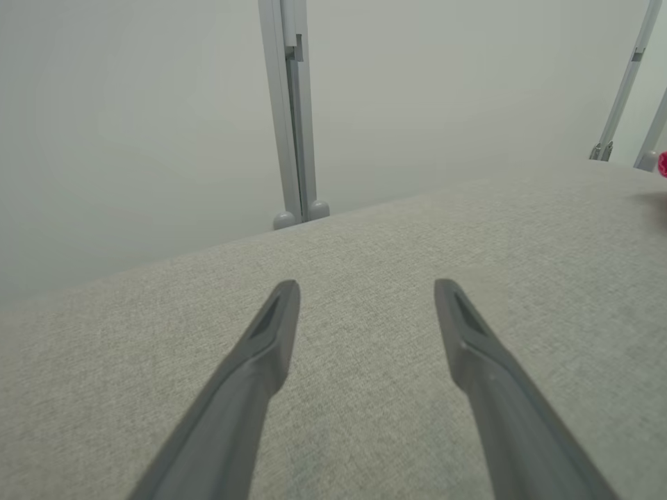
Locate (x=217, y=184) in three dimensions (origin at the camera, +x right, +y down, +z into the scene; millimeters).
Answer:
(-171, -98, 534)

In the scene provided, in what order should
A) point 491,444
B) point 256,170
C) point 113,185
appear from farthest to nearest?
point 256,170
point 113,185
point 491,444

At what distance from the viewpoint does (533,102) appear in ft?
2.56

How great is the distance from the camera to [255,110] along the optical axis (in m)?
0.52

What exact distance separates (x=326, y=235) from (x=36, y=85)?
0.38m

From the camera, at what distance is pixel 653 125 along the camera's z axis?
82.5cm

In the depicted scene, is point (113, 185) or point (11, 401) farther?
point (113, 185)

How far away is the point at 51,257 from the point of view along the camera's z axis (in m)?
0.47

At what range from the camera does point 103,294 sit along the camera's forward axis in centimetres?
24.0

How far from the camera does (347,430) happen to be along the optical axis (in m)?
0.14

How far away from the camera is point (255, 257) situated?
263mm

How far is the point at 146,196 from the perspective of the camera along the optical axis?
496mm

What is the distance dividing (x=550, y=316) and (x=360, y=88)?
0.51 meters

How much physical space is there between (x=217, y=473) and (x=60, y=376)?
0.559 ft

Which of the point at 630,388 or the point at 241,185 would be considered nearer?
the point at 630,388

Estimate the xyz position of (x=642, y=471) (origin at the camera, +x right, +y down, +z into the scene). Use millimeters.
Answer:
(121, 87, 111)

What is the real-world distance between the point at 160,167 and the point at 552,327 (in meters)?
0.50

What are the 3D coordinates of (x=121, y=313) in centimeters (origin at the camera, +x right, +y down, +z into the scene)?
(-12.9, 3.9, 21.9)

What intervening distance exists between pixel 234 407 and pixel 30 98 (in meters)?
0.50

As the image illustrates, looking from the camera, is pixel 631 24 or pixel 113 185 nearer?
pixel 113 185

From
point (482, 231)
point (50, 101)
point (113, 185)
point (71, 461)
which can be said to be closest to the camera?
point (71, 461)

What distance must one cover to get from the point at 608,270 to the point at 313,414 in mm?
235

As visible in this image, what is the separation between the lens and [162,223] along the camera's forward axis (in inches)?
20.56
